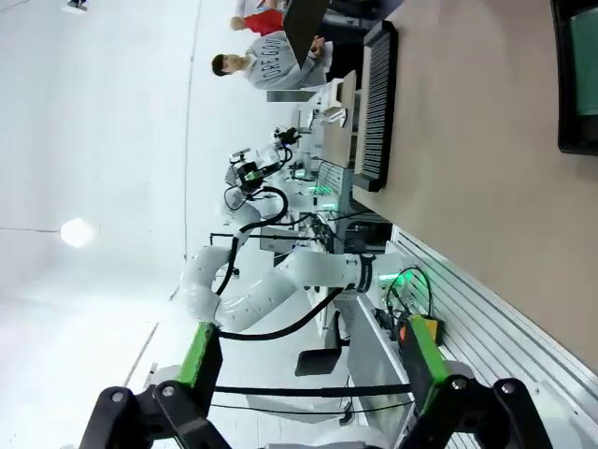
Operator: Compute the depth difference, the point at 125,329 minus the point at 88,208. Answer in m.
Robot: -1.13
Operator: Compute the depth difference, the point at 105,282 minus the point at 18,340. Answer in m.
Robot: 1.85
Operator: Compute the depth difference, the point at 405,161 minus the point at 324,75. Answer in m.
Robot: -1.72
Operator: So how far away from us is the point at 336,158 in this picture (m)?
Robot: 2.27
